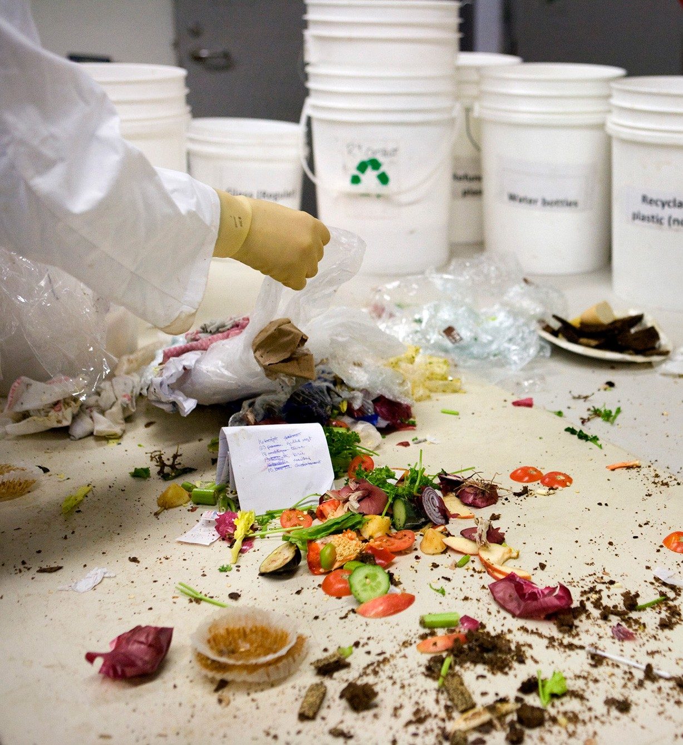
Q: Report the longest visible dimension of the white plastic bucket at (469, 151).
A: 0.41 metres.
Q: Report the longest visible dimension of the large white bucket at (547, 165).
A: 0.39 metres.
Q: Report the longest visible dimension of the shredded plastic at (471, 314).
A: 0.32 metres.
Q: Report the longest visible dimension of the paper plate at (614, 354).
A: 0.20 metres.
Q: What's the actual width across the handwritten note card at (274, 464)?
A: 0.15 metres.
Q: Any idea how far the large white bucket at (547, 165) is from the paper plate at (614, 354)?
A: 0.49 metres.
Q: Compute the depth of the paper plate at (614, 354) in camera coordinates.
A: 2.03 metres.
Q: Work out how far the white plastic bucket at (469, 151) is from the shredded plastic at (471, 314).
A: 0.63 metres.
